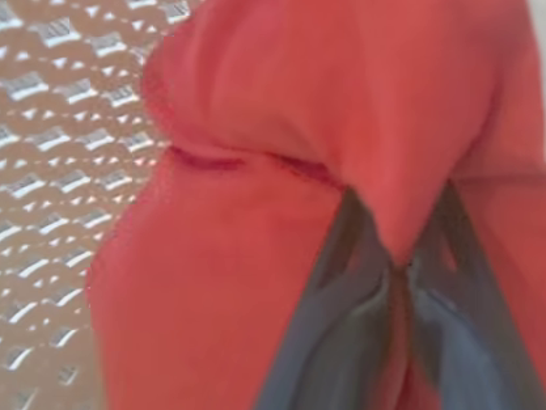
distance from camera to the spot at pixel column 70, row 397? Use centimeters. 20
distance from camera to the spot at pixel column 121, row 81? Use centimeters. 16
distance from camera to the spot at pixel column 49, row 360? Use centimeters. 20
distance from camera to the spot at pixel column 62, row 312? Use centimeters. 20
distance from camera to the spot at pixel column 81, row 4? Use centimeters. 13
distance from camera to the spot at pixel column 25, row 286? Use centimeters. 18
